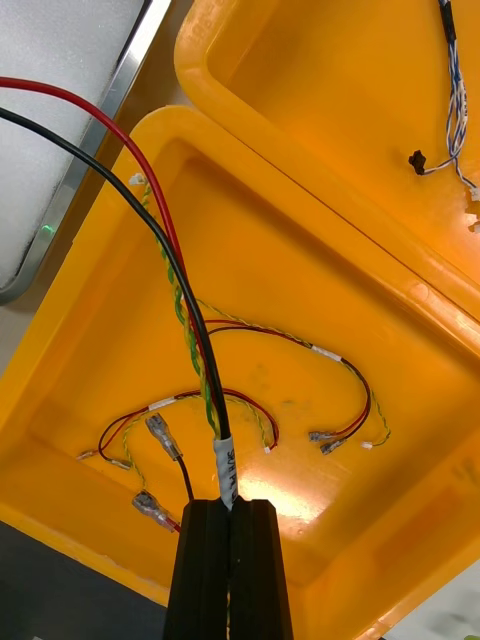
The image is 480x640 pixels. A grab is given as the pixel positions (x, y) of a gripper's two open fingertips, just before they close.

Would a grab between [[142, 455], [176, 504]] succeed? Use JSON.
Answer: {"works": false, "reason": "misses"}

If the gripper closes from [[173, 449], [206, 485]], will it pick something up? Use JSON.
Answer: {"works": true}

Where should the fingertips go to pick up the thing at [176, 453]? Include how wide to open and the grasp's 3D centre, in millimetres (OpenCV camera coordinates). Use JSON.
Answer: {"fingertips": [[158, 464], [219, 461]], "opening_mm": 51, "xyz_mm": [-35, 119, 326]}

